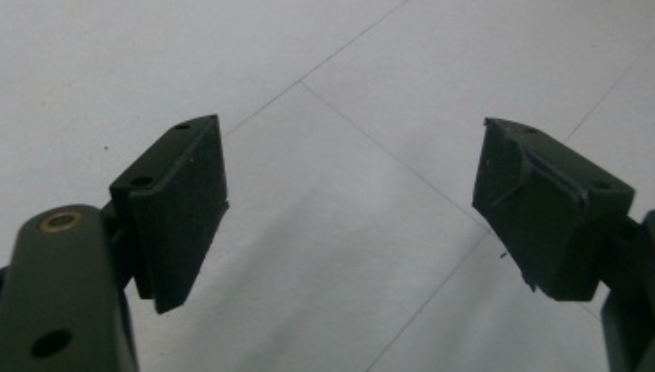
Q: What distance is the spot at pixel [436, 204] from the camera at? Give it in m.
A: 0.132 metres.
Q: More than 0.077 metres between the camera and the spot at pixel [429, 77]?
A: Yes.
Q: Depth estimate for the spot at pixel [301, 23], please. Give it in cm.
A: 17.5 centimetres.
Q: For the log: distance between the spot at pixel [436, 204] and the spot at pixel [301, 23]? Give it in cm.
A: 10.4 centimetres.
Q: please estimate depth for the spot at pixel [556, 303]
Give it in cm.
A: 11.6 centimetres.
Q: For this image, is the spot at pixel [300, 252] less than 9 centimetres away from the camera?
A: No.
